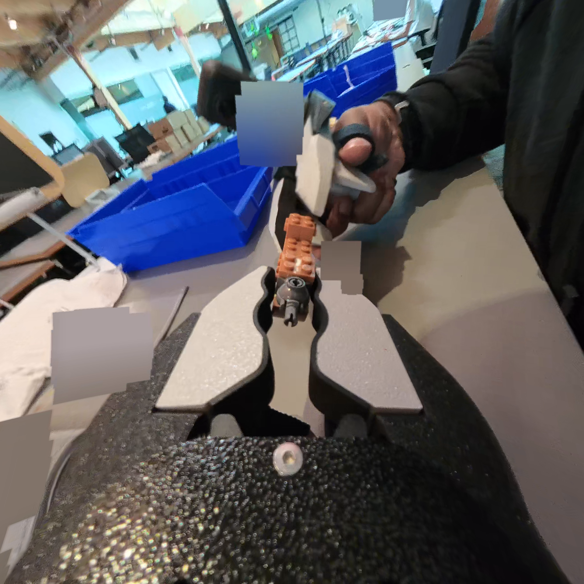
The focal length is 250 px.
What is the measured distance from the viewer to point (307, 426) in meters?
0.161

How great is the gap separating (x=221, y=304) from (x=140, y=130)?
347.8cm

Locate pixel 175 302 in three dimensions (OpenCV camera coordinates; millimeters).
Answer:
(-153, 14, 322)

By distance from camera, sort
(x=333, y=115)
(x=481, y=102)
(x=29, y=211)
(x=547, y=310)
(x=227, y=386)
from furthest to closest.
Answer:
(x=333, y=115) > (x=29, y=211) > (x=481, y=102) > (x=547, y=310) > (x=227, y=386)

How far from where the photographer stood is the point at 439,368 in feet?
0.239

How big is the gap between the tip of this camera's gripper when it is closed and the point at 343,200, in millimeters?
119

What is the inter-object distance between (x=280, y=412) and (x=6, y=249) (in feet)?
8.683

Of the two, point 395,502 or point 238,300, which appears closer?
point 395,502

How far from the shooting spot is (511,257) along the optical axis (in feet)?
0.638

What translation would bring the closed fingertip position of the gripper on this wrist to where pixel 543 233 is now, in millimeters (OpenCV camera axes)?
(179, -30, 31)

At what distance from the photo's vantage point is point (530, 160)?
0.595 ft

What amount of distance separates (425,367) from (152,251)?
432 mm

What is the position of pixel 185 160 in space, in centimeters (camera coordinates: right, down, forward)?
(-20.9, -25.8, 48.2)

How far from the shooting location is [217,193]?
51.2 centimetres

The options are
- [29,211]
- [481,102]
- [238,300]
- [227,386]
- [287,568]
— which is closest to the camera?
[287,568]

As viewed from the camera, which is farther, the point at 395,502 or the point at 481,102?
the point at 481,102

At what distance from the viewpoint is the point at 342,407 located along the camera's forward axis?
0.067 meters

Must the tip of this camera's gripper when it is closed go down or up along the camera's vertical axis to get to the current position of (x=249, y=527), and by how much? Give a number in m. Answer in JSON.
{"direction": "down", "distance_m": 0.050}

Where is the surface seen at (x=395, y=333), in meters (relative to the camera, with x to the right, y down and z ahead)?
(0.036, 0.014, 0.084)

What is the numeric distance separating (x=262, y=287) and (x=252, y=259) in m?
0.233

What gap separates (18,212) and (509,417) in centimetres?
68.5

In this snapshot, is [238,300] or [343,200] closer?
[238,300]

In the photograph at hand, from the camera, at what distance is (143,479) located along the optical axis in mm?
46

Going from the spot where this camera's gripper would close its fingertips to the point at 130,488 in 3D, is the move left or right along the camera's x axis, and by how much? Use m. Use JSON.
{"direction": "left", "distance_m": 0.029}

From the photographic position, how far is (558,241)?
0.153m

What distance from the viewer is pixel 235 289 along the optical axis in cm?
10.6

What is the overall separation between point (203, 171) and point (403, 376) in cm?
53.7
